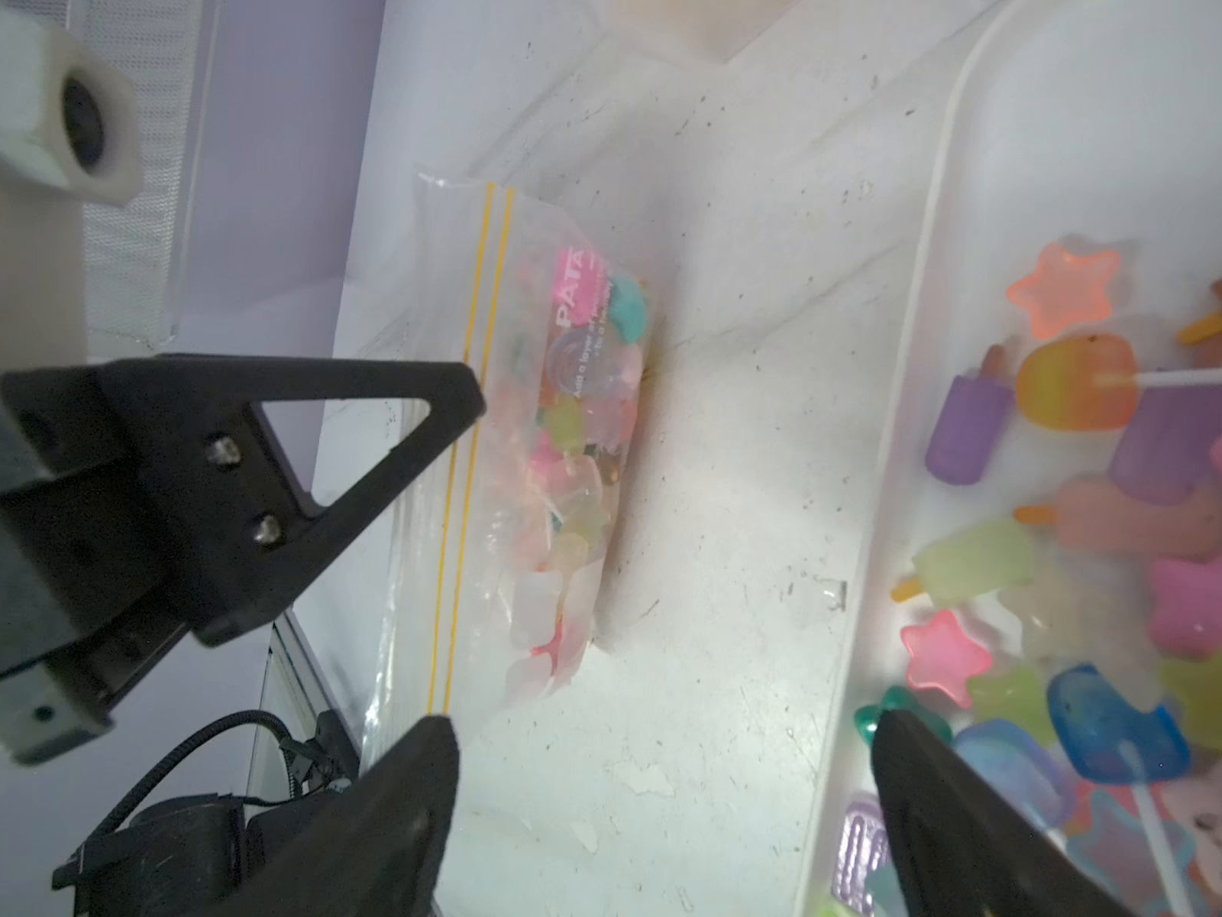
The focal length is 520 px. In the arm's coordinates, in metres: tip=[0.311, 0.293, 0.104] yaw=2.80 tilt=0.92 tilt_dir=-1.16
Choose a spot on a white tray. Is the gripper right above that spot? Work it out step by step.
White tray: pixel (1179, 131)
Going straight down, the gripper lands at: (832, 667)
Gap right in the image ≈ 0.085 m
Gap up in the image ≈ 0.120 m
Image right, in the arm's axes = (cos(yaw), sin(yaw)) = (cos(2.80), sin(2.80)) = (-0.942, 0.335)
Image up, in the arm's axes = (-sin(yaw), cos(yaw)) = (-0.335, -0.942)
Move = gap right × image right + gap up × image up = 0.085 × (-0.942, 0.335) + 0.120 × (-0.335, -0.942) = (-0.120, -0.085) m
Target = tip + move = (0.311, 0.293) + (-0.120, -0.085) = (0.191, 0.208) m
Length of the move = √((-0.120)² + (-0.085)²) = 0.147 m
Lined up (within 0.02 m)? 0.147 ≥ 0.02, so no
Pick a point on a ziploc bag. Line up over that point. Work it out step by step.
Ziploc bag: pixel (573, 335)
Going straight down, the gripper lands at: (832, 667)
Gap right in the image ≈ -0.072 m
Gap up in the image ≈ 0.101 m
Image right, in the arm's axes = (cos(yaw), sin(yaw)) = (cos(2.80), sin(2.80)) = (-0.942, 0.335)
Image up, in the arm's axes = (-sin(yaw), cos(yaw)) = (-0.335, -0.942)
Move = gap right × image right + gap up × image up = -0.072 × (-0.942, 0.335) + 0.101 × (-0.335, -0.942) = (0.034, -0.119) m
Target = tip + move = (0.311, 0.293) + (0.034, -0.119) = (0.345, 0.174) m
Length of the move = √(0.034² + (-0.119)²) = 0.124 m
Already lined up (within 0.02 m)? 0.124 ≥ 0.02, so no
